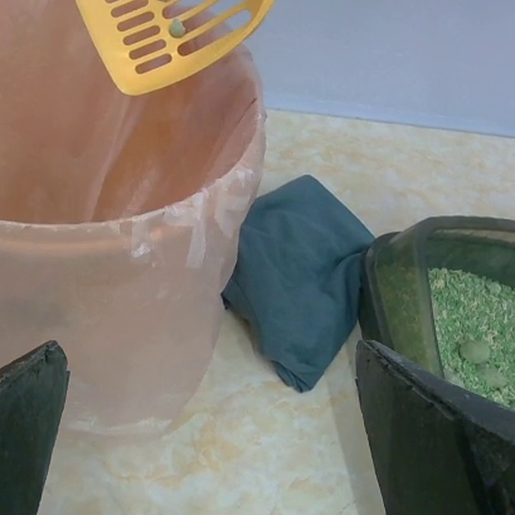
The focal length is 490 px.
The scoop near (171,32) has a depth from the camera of 267 millimeters.
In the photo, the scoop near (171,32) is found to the left of the gripper.
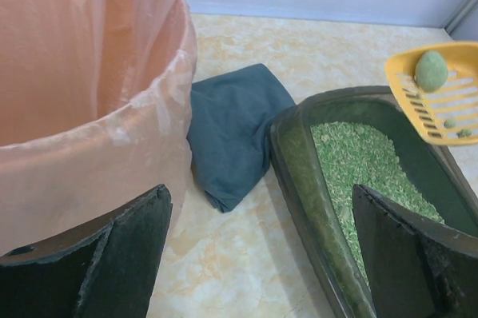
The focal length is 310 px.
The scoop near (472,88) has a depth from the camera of 293 millimeters.
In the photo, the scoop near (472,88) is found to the right of the gripper.
